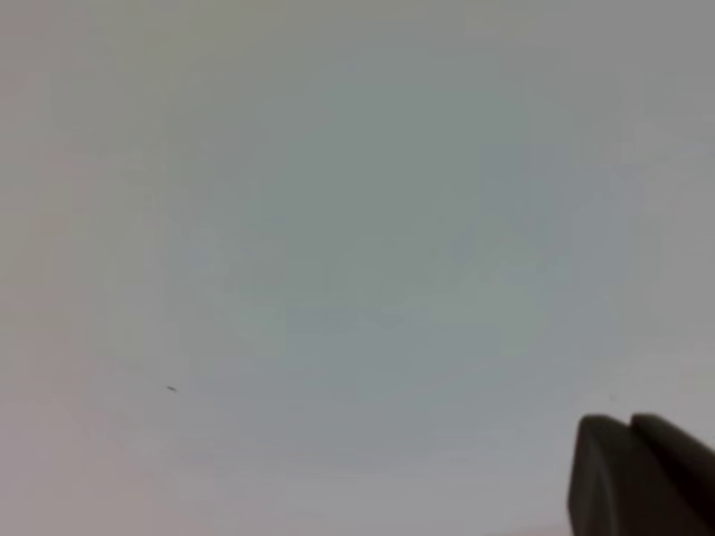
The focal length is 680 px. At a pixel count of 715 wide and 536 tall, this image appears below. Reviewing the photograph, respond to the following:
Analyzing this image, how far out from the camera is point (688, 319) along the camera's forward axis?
0.45 meters

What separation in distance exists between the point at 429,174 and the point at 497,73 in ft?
0.22

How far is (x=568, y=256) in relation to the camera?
429 millimetres

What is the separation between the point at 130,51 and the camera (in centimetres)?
37.2

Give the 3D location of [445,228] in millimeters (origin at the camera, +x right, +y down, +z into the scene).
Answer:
(62, -37, 419)

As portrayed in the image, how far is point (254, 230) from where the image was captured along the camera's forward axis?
415mm

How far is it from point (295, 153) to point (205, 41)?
0.08m

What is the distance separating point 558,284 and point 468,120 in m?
0.12

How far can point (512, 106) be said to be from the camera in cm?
39.2

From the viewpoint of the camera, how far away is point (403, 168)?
0.40 m

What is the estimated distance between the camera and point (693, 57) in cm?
38.5

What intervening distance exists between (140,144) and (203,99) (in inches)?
1.79

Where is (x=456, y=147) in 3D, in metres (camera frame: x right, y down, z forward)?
(0.065, -0.082, 0.400)

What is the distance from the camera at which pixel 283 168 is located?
1.314 feet

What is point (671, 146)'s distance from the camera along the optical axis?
40.5cm

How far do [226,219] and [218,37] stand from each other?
103 mm

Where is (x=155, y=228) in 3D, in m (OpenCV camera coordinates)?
(-0.114, -0.036, 0.411)

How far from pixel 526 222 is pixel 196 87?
211 millimetres
